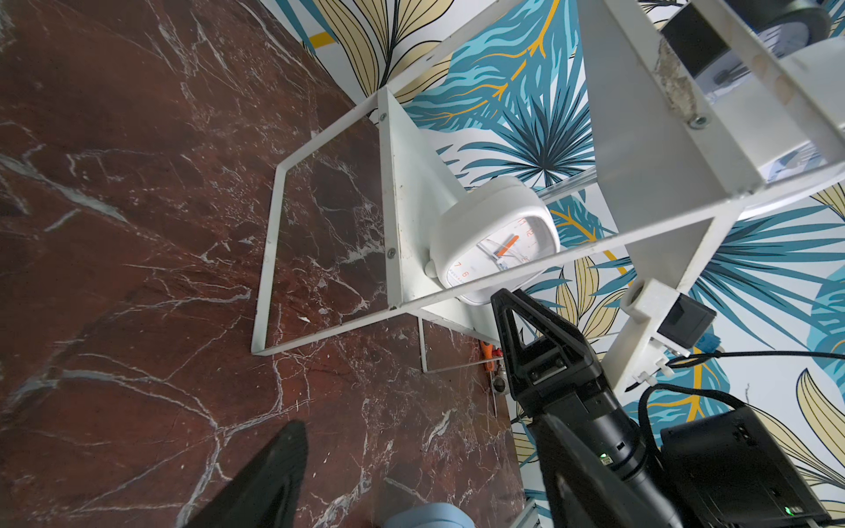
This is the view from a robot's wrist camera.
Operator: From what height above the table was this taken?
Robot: It's 26.4 cm up.
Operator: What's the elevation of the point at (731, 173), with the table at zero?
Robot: Its height is 32.8 cm.
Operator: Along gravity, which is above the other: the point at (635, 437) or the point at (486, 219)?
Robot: It's the point at (635, 437).
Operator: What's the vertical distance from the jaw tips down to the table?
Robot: The drop is 20.6 cm.
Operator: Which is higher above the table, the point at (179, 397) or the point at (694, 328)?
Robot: The point at (694, 328) is higher.
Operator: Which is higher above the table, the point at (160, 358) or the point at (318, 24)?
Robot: The point at (318, 24) is higher.
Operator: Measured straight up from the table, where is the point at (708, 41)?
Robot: It's 36.6 cm up.
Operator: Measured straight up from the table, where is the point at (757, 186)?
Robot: It's 33.2 cm up.
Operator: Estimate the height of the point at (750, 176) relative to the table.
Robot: Its height is 33.2 cm.
